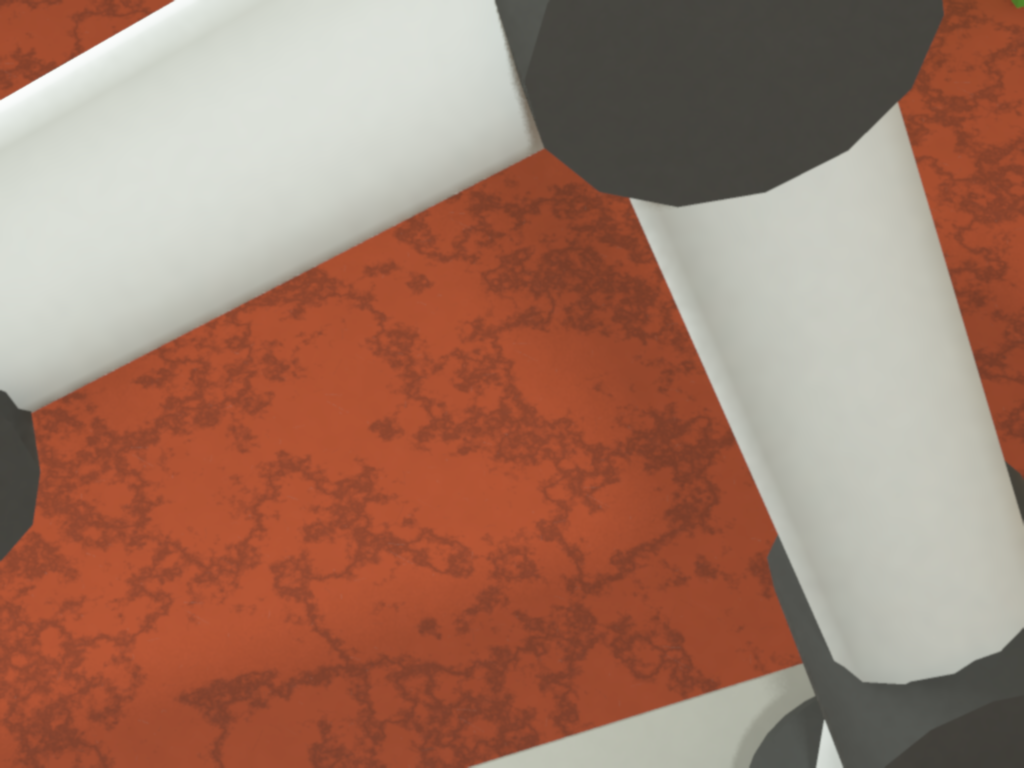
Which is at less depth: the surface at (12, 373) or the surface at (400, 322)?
the surface at (12, 373)
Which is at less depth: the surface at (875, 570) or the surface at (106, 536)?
the surface at (875, 570)
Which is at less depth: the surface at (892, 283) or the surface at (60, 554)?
the surface at (892, 283)
